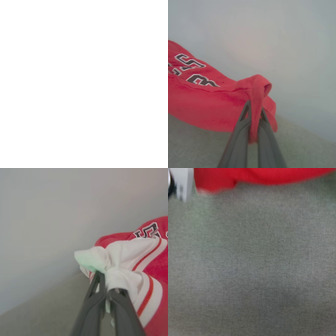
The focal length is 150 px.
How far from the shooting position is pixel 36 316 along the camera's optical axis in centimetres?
30.3

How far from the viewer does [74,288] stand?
32.0 centimetres

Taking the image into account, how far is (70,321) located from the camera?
0.876ft

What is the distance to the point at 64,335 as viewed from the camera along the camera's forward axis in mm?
256

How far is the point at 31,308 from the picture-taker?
0.324 m

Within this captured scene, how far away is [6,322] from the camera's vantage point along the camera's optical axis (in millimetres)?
324

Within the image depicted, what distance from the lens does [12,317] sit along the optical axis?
0.328 m

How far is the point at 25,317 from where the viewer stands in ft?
1.028

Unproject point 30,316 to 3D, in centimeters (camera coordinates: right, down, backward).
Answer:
(-10.1, 12.2, -31.1)

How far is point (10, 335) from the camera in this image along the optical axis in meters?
0.298
